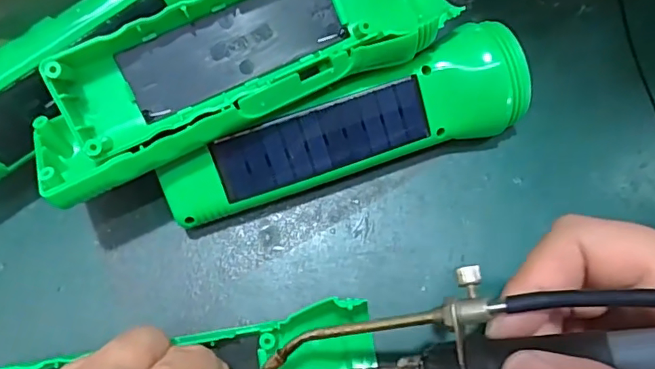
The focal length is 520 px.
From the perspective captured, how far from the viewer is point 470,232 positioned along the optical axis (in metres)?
0.245

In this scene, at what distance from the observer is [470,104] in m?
0.234

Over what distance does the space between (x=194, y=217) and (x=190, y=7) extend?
86 mm

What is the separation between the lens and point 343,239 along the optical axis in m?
0.244

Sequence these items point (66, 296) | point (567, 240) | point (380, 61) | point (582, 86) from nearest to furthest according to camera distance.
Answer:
point (567, 240) → point (380, 61) → point (66, 296) → point (582, 86)

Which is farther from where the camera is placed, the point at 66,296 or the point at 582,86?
the point at 582,86

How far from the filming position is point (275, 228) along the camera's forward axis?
0.804ft

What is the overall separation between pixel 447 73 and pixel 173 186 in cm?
12.8

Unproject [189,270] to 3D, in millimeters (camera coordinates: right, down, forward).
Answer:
(-63, 40, 240)

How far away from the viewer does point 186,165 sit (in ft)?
0.719

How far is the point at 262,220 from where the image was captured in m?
0.246

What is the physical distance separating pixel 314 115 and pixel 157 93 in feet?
0.218

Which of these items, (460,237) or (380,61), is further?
(460,237)

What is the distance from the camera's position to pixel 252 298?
23.7cm

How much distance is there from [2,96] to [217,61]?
3.37 inches

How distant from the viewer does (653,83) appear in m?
0.265

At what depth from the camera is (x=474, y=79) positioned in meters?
0.231

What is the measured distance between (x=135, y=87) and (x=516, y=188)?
0.179m

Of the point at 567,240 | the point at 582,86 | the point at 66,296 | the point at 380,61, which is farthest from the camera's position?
the point at 582,86

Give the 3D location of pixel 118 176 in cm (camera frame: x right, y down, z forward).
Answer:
(-8.0, -0.3, 20.0)

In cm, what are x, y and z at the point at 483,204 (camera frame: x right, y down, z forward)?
(7.4, 1.0, 24.9)

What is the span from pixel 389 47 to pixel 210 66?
0.076m

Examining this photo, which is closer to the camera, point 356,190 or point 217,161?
point 217,161
